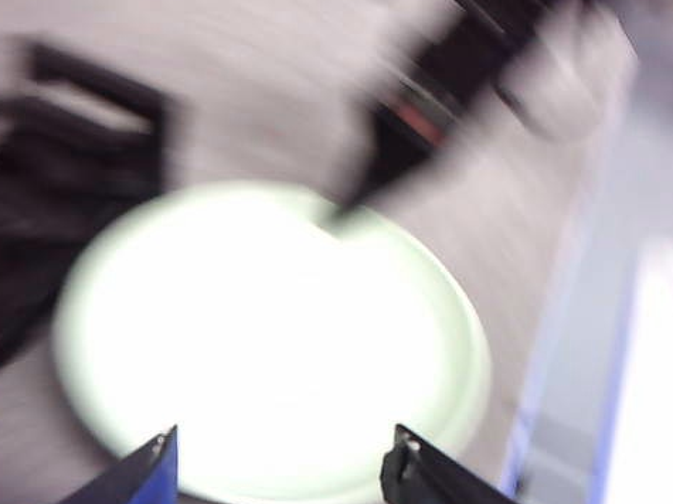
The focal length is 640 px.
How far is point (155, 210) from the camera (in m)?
0.421
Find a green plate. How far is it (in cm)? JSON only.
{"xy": [276, 347], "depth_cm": 37.4}
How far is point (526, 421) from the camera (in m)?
0.371
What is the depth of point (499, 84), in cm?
29.4
